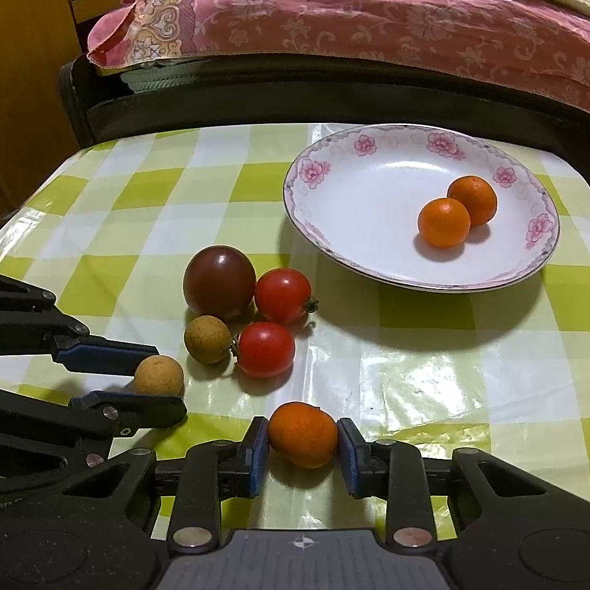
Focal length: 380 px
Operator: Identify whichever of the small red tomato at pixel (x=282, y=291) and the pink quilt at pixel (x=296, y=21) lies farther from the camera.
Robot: the pink quilt
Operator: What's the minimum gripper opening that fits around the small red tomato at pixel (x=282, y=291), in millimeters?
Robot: about 31 mm
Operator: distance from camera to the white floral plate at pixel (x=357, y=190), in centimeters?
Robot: about 25.6 cm
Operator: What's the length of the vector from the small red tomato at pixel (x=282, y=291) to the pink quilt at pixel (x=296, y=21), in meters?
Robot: about 0.265 m
